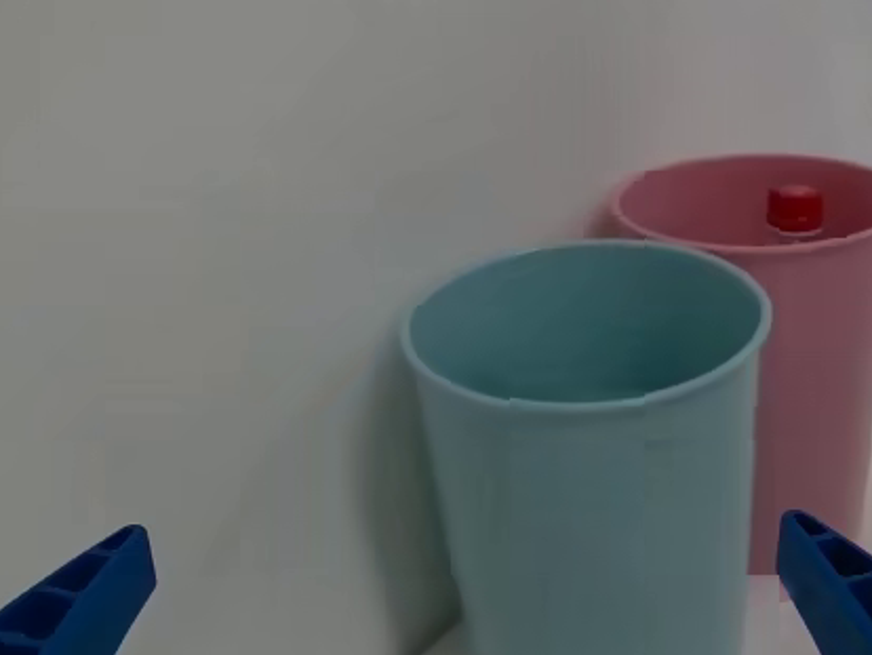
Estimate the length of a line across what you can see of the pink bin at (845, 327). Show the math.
Actual size ~ 21.9 cm
Opposite edges: (723, 156), (867, 467)
Size in the image = sqrt((867 - 723)**2 + (467 - 156)**2) = 343 px
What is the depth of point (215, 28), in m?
0.324
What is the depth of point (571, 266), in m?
0.447
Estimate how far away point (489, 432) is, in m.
0.330
